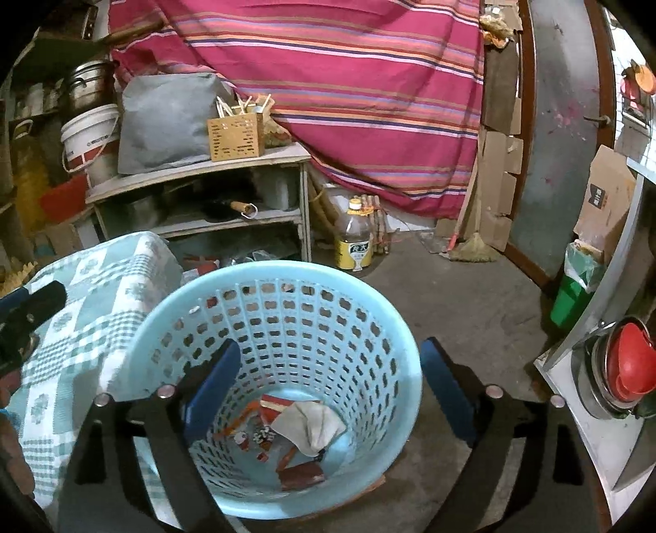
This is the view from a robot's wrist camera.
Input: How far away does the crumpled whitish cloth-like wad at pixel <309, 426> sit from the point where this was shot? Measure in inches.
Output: Roughly 12.0 in from the viewpoint.
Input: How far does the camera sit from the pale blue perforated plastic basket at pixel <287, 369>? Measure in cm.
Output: It's 36.0 cm away.
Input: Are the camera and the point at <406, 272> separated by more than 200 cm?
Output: No
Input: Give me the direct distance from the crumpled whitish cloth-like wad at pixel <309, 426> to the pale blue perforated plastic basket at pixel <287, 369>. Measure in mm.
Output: roughly 96 mm
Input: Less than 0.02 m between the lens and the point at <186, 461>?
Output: No
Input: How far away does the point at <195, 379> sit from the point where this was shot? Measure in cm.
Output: 8.0 cm or so.
